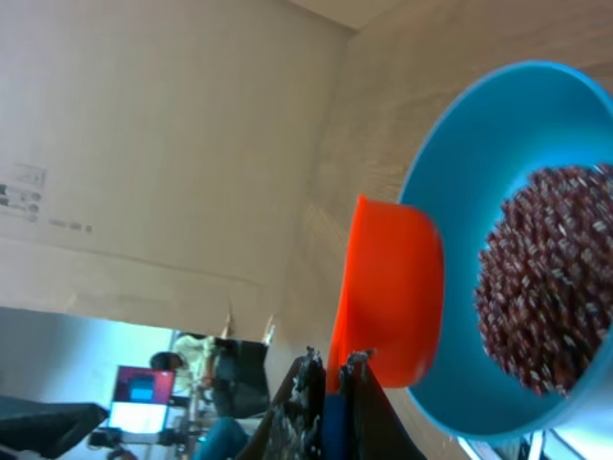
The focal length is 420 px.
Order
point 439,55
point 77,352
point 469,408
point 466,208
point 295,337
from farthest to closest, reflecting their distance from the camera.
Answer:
point 77,352 → point 295,337 → point 439,55 → point 466,208 → point 469,408

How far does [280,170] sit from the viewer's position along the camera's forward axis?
96.0 cm

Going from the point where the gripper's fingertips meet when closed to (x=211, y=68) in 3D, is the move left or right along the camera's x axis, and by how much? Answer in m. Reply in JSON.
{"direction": "left", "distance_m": 0.202}

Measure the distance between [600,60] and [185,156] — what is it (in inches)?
31.36

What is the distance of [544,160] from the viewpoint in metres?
0.223

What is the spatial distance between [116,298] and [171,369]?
237.3 cm

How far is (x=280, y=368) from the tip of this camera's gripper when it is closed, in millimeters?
818

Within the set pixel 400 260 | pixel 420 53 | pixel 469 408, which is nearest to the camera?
pixel 400 260

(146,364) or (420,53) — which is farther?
(146,364)

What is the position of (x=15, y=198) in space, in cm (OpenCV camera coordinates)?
(-57.6, -6.3, 87.6)

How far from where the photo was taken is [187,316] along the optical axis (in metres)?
1.009

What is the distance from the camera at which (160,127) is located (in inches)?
34.86

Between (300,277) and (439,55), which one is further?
(300,277)

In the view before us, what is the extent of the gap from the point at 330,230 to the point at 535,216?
1.741 ft

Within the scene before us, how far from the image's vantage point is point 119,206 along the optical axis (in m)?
0.915

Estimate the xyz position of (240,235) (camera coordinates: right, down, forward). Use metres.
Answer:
(-0.150, 0.013, 0.982)

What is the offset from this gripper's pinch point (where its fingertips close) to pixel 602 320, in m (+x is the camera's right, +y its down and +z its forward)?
(0.122, 0.006, 0.077)

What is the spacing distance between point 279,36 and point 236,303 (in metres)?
0.613

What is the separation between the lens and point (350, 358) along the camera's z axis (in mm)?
88

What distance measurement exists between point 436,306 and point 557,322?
110 millimetres

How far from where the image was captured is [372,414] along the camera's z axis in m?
0.065

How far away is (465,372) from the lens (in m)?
0.220

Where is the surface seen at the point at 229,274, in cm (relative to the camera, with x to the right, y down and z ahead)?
(-18.0, 10.4, 100.1)

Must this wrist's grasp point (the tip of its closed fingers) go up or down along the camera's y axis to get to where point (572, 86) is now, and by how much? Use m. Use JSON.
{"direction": "up", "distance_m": 0.093}

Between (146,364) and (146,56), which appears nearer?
(146,56)

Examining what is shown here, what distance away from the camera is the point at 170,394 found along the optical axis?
3.091 metres

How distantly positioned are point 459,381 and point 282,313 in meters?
0.769
